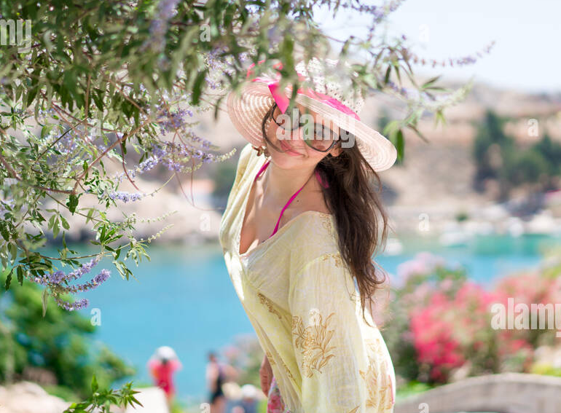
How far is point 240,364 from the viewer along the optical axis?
36.2 ft

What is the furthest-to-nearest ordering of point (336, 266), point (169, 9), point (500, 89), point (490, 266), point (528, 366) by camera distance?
1. point (500, 89)
2. point (490, 266)
3. point (528, 366)
4. point (336, 266)
5. point (169, 9)

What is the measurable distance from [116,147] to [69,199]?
0.43 metres

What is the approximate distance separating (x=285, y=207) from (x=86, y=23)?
0.96 m

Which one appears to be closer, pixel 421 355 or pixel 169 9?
pixel 169 9

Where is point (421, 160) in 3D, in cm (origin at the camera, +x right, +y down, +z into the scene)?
(1089, -355, 5905)

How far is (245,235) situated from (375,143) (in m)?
0.55

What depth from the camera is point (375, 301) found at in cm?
227

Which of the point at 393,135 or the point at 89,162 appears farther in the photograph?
the point at 89,162

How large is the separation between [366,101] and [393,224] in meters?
0.91

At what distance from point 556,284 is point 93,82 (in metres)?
8.67

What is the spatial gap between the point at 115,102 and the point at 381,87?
0.69 m

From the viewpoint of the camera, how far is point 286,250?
2.07m

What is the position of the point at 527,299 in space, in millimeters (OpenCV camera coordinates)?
(2924, 1104, 9095)

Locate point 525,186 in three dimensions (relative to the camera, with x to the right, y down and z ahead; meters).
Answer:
(18.02, -1.49, 55.93)

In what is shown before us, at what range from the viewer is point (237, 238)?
243 centimetres

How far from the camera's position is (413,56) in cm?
126

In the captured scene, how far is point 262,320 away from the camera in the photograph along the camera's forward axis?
2139 mm

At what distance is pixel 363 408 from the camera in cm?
192

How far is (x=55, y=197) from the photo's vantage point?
6.25ft

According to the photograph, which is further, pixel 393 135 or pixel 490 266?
pixel 490 266

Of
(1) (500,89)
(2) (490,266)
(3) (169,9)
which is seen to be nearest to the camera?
(3) (169,9)

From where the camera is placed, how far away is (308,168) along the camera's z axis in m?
2.18
